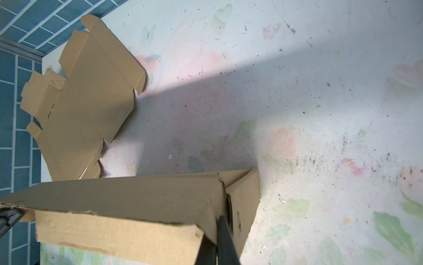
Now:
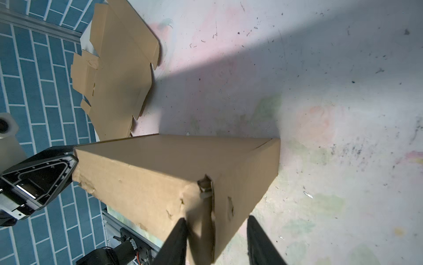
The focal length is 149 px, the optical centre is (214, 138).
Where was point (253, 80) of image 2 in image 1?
[234, 108]
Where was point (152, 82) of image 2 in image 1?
[133, 106]
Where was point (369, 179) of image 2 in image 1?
[323, 182]
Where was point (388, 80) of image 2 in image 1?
[323, 112]
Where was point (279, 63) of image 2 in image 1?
[253, 97]
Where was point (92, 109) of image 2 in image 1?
[44, 133]
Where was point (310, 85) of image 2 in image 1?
[276, 113]
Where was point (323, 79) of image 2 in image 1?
[285, 109]
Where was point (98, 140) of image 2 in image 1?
[45, 170]
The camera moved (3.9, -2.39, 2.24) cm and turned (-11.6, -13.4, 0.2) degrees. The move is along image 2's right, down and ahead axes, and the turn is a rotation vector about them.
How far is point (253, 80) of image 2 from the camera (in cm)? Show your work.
Match in image 1: (234, 108)
Lens distortion: small
Corrected for the turn = (234, 108) rotated by (11.6, 13.4, -0.2) degrees = (274, 71)
Disparity in x = 274 - 253 = 21 px
Pixels from centre = 274 - 214 = 60 px
Depth = (focal length × move right - pixels from centre × move ahead) / disparity = (149 × 3.9 - 60 × 2.24) / 21 = (581.1 - 134.4) / 21 = 446.7 / 21 = 21.3 cm
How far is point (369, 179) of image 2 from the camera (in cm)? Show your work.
Match in image 1: (323, 182)
Lens distortion: small
Corrected for the turn = (323, 182) rotated by (11.6, 13.4, -0.2) degrees = (382, 156)
Disparity in y = 156 - 179 = -23 px
Pixels from centre = 156 - 138 = 18 px
Depth = (focal length × move down - pixels from centre × move ahead) / disparity = (149 × (-2.39) - 18 × 2.24) / (-23) = (-356.11 - 40.32) / (-23) = -396.43 / (-23) = 17.2 cm
